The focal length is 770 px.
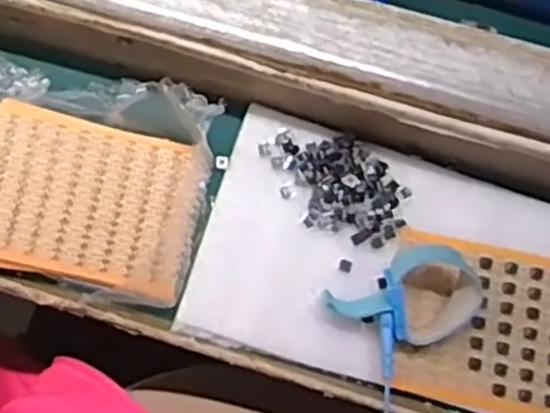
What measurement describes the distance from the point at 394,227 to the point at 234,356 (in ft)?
0.381

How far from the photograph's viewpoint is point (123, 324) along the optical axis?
1.361ft

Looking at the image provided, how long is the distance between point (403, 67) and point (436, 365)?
16.4 cm

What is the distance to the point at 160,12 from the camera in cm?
39.9

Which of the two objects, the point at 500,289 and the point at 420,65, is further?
the point at 500,289

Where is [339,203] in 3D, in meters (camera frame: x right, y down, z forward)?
(0.035, -0.003, 0.447)

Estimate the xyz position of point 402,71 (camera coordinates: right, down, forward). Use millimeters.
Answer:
(65, -71, 413)

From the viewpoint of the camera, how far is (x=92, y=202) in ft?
1.402

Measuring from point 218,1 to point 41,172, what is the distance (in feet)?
0.454

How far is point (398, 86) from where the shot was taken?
41.4cm

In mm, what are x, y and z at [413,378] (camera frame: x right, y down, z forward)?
(73, 92, 448)

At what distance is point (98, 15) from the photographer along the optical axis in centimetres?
39.7

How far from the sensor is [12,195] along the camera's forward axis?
416 millimetres

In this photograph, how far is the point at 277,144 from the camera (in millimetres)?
447

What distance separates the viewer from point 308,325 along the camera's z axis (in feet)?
1.446

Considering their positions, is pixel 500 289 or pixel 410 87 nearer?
pixel 410 87

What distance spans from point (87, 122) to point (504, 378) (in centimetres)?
26.8

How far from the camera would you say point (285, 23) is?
0.406 metres

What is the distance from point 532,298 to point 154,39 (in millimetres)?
252

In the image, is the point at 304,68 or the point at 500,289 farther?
the point at 500,289
